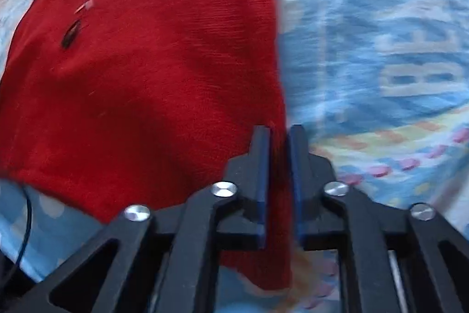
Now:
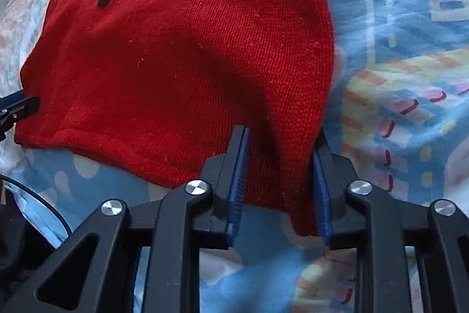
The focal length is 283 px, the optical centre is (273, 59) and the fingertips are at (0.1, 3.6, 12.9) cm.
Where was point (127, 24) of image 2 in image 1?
[89, 73]
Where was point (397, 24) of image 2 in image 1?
[346, 100]
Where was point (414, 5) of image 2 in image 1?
[365, 80]
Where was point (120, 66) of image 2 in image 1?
[81, 116]
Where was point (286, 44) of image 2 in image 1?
[239, 120]
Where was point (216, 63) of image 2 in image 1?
[173, 132]
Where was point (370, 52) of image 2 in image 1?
[318, 127]
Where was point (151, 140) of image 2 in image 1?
[114, 192]
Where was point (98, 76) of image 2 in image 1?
[61, 122]
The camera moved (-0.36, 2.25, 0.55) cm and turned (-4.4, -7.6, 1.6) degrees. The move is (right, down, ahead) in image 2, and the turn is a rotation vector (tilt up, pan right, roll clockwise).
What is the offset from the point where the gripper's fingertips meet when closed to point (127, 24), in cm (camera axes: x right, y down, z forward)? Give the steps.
Same point in image 1: (89, 73)
Lens distortion: too large to triangulate
Depth by eye ≈ 17.4 cm
Right of the camera ≈ -10.0 cm
Down from the camera ≈ -2.4 cm
Offset = (right, down, depth) - fingertips = (-10.0, -2.4, 17.4) - (0.1, 3.6, 12.9) = (-10.1, -6.0, 4.5) cm
Would closing now pinch that exact spot? no
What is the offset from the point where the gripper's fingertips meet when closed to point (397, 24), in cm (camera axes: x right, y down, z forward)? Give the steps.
Same point in image 1: (346, 100)
Lens distortion: large, but it mostly cancels out here
With the camera's turn undone = (346, 100) rotated by (4.4, 7.6, -1.6) degrees = (388, 77)
Parallax in y = 77 - 24 = 53 px
Pixels from centre = 77 - 59 = 18 px
Depth = (focal length × move down - pixels from centre × move ahead) / parallax = (283 × 2.25 - 18 × 0.55) / 53 = (636.75 - 9.9) / 53 = 626.85 / 53 = 11.8 cm
Right of the camera ≈ 5.5 cm
Down from the camera ≈ -1.6 cm
Offset = (right, down, depth) - fingertips = (5.5, -1.6, 11.8) - (0.1, 3.6, 12.9) = (5.4, -5.2, -1.1) cm
Would closing now pinch that exact spot? no
